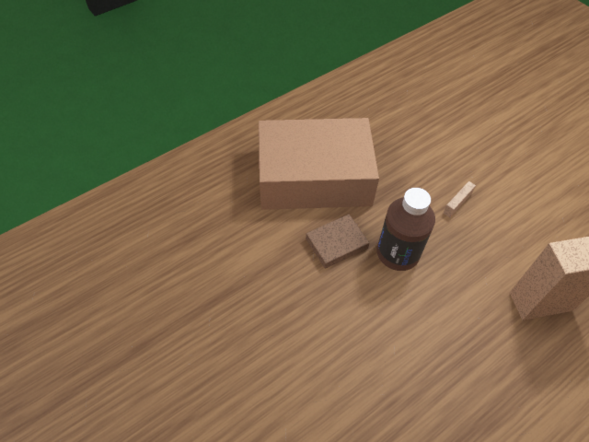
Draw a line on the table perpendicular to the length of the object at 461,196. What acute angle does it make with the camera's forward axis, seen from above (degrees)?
48
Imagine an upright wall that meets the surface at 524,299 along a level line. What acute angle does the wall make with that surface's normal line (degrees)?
90
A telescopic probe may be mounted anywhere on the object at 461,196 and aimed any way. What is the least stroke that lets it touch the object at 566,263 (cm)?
13
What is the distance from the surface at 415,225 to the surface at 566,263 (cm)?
16
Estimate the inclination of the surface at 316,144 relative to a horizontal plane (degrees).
0
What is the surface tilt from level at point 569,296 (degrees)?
90
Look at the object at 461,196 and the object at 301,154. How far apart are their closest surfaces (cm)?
10
